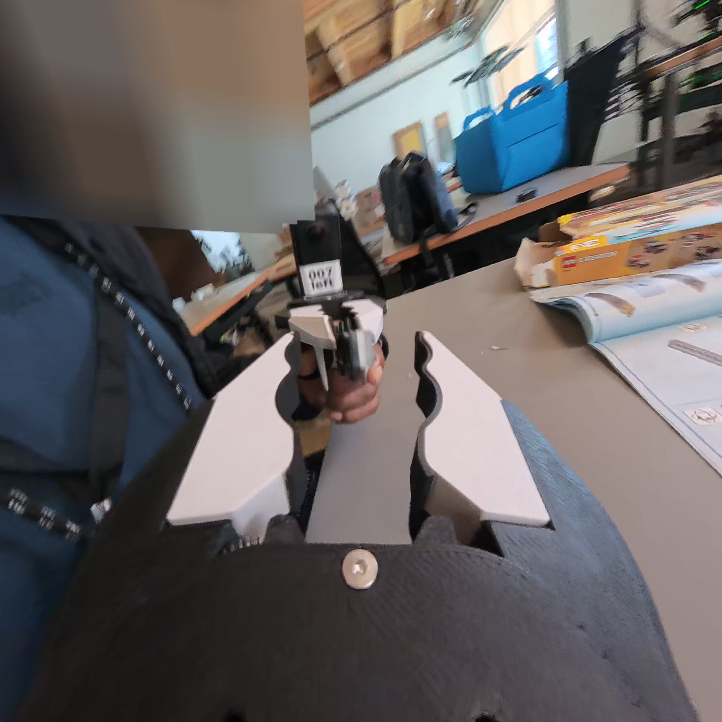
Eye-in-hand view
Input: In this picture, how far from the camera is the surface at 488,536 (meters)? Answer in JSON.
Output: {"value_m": 0.061}
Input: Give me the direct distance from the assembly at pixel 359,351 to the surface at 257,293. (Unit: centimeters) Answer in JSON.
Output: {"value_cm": 211.0}
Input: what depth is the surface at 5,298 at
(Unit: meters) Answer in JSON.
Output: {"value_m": 0.174}
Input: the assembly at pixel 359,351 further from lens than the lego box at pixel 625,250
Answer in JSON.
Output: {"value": false}
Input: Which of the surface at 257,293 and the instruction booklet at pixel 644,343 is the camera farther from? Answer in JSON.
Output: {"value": "surface at 257,293"}
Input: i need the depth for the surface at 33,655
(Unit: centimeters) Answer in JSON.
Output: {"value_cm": 13.7}
